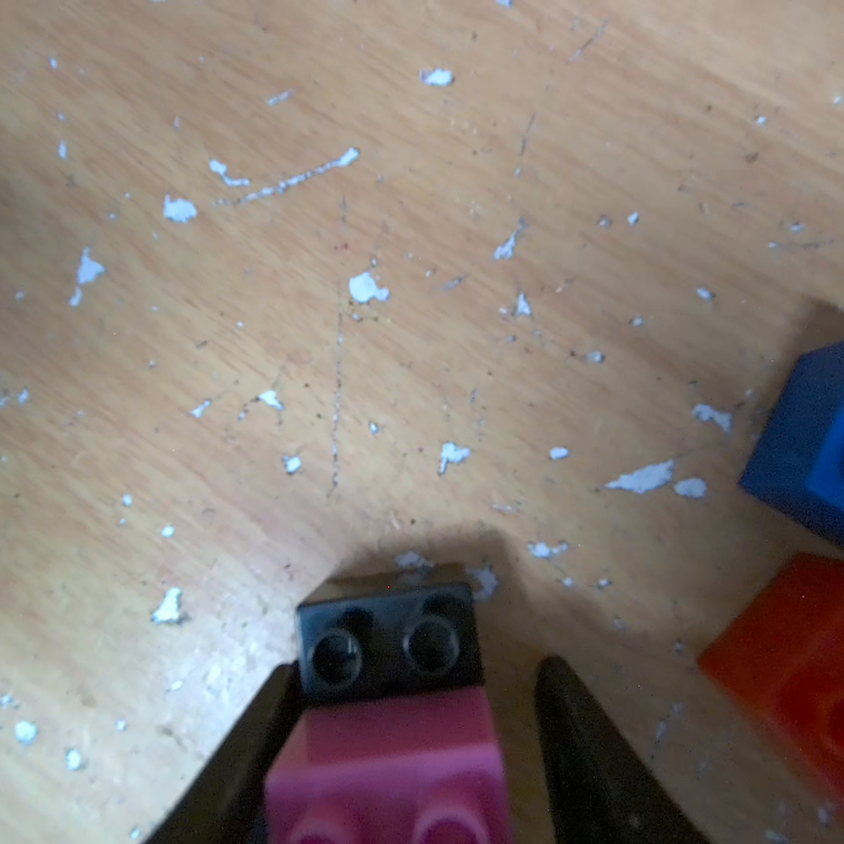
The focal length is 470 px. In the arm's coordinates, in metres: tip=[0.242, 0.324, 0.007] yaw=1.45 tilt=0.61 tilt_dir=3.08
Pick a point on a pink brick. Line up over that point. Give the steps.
Pink brick: pixel (388, 761)
Spot straight below the gripper: (406, 688)
Offset right in the picture ~ 0.000 m
Offset up in the picture ~ 0.003 m
Picture right, in the arm's axes = (cos(yaw), sin(yaw)) = (cos(1.45), sin(1.45)) = (0.121, 0.993)
Picture up, in the arm's axes = (-sin(yaw), cos(yaw)) = (-0.993, 0.121)
Move = offset right * picture right + offset up * picture up = 0.000 * (0.121, 0.993) + 0.003 * (-0.993, 0.121) = (-0.003, 0.000) m
Target = tip + move = (0.242, 0.324) + (-0.003, 0.000) = (0.239, 0.324) m
Distance to move = sqrt((-0.003)**2 + 0.000**2) = 0.003 m
Lined up before moving (within 0.02 m)? 0.003 < 0.02, so yes
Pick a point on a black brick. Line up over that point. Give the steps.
Black brick: pixel (388, 641)
Spot straight below the gripper: (406, 688)
Offset right in the picture ~ -0.002 m
Offset up in the picture ~ 0.013 m
Picture right, in the arm's axes = (cos(yaw), sin(yaw)) = (cos(1.45), sin(1.45)) = (0.121, 0.993)
Picture up, in the arm's axes = (-sin(yaw), cos(yaw)) = (-0.993, 0.121)
Move = offset right * picture right + offset up * picture up = -0.002 * (0.121, 0.993) + 0.013 * (-0.993, 0.121) = (-0.013, 0.000) m
Target = tip + move = (0.242, 0.324) + (-0.013, 0.000) = (0.229, 0.324) m
Distance to move = sqrt((-0.013)**2 + 0.000**2) = 0.013 m
Lined up before moving (within 0.02 m)? 0.013 < 0.02, so yes
